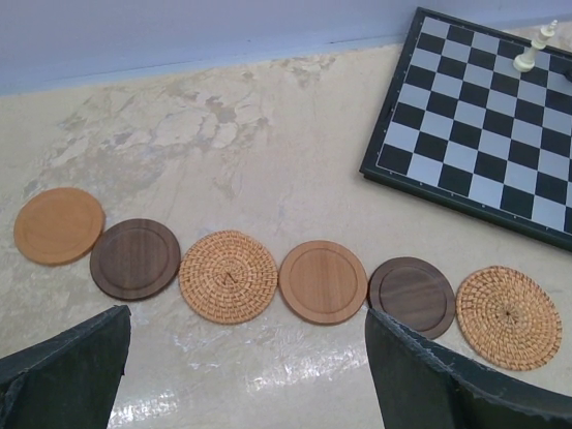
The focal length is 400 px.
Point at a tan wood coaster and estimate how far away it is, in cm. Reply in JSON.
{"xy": [59, 224], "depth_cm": 41.5}
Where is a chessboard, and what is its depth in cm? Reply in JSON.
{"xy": [486, 140], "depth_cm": 47.8}
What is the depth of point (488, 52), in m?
0.545
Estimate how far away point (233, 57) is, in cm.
54.3
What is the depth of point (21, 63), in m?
0.501
